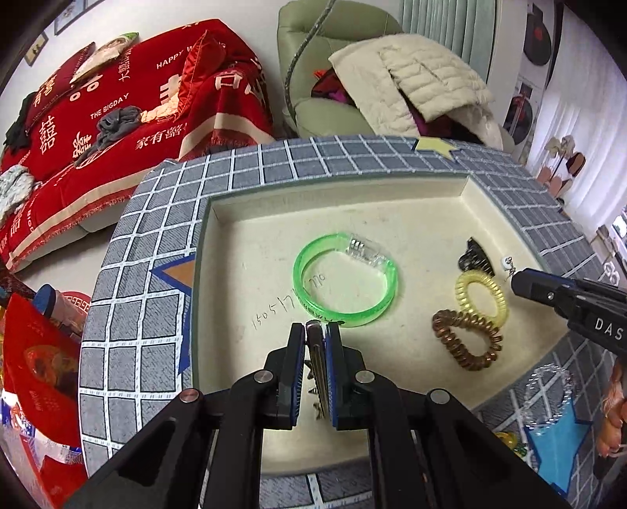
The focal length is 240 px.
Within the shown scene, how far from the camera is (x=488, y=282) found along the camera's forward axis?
0.173 meters

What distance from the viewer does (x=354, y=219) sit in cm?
22.4

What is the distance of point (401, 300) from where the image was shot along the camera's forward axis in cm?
17.3

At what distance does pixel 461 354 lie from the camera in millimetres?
133

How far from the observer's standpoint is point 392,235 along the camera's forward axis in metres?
0.213

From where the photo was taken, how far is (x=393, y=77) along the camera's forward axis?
1.579 ft

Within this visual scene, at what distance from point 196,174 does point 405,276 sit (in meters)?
0.292

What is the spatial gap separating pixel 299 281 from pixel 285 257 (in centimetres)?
3.6

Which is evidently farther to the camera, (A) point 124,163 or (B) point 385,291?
(A) point 124,163

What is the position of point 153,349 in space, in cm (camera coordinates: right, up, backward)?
(-12.5, -6.3, -14.7)

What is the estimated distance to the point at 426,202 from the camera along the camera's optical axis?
246 mm

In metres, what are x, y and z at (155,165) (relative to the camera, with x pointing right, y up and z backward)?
(-0.591, 0.378, -0.690)

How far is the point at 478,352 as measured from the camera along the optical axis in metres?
0.144

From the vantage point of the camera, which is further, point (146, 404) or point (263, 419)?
point (146, 404)

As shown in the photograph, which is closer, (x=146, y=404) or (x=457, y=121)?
(x=146, y=404)

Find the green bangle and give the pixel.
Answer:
(345, 280)

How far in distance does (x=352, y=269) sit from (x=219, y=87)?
0.756 m

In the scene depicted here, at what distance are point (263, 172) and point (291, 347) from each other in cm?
24.5
